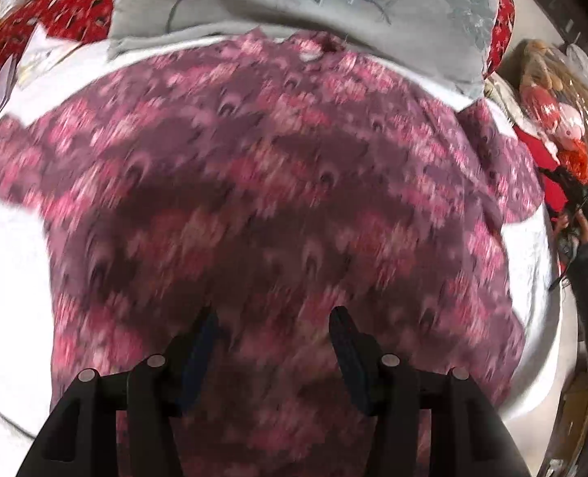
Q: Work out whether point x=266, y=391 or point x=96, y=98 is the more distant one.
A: Point x=96, y=98
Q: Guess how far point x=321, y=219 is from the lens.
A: Approx. 13.9 cm
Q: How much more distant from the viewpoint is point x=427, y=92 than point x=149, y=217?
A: Approx. 12.4 cm
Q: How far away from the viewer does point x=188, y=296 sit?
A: Approx. 11.3 cm
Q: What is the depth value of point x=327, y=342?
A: Approx. 11.7 cm
